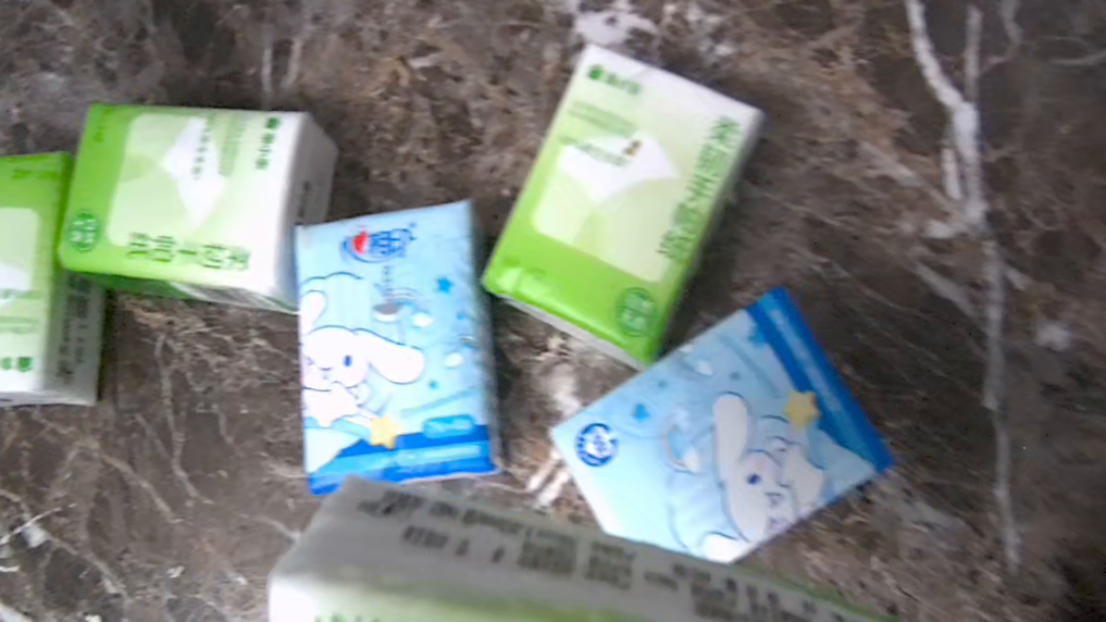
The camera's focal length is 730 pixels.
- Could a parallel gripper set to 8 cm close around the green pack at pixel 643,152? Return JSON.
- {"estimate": true}
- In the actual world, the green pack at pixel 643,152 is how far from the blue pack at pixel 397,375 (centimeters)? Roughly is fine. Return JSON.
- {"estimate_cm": 9}
